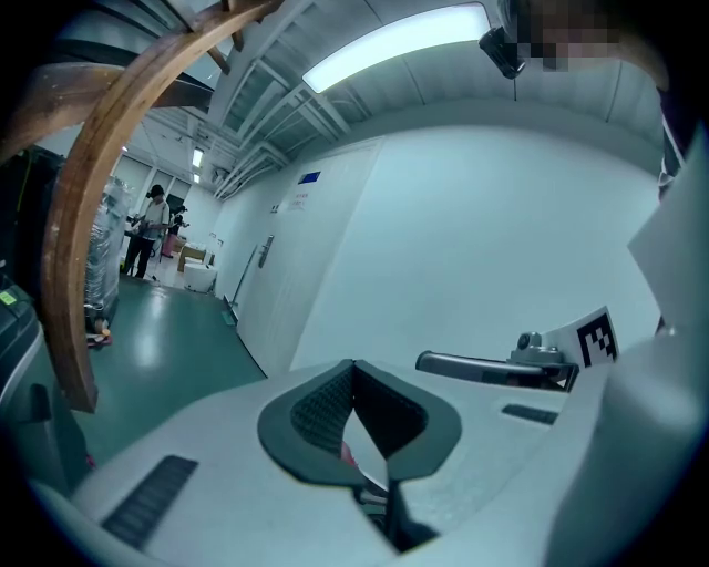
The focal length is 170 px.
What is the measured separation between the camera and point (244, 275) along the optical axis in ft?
5.896

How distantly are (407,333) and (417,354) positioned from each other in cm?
9.9

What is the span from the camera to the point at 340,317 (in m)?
0.892

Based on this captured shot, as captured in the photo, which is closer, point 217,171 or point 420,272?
point 420,272

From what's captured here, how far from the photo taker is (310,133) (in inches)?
64.68

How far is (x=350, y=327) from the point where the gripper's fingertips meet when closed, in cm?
75.8

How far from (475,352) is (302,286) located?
1.031 metres

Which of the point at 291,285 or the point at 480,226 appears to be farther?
the point at 291,285

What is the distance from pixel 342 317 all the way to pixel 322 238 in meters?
0.559

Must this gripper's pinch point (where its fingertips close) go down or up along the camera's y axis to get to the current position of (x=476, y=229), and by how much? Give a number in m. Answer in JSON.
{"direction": "up", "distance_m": 0.277}

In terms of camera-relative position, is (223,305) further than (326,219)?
Yes

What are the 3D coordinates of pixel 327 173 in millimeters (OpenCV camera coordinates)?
(-224, -942, 1299)

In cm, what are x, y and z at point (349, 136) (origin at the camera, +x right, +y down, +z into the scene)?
(-3.5, -139.7, 131.5)

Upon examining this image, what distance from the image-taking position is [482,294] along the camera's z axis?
1.827 ft

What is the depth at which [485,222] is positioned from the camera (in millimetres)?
591

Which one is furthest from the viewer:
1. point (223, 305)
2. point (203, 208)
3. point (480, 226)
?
point (203, 208)

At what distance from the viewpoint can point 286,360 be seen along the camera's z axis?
3.480 feet

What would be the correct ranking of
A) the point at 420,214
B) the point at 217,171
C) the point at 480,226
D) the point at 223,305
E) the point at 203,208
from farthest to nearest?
the point at 203,208 → the point at 217,171 → the point at 223,305 → the point at 420,214 → the point at 480,226

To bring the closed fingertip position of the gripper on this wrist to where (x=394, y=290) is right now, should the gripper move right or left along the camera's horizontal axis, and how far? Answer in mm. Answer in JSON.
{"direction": "right", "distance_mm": 186}

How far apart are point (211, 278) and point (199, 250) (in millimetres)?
1191

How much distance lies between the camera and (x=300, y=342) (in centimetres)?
101.5

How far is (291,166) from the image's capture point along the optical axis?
1.881 m

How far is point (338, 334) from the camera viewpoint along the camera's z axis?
87.6 cm

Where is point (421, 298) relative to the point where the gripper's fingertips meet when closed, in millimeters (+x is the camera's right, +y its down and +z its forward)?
(286, 20, 578)

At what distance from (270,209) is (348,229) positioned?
55.55 inches

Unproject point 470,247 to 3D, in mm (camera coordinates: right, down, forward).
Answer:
(494, -143, 615)

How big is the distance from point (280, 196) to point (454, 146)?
5.952ft
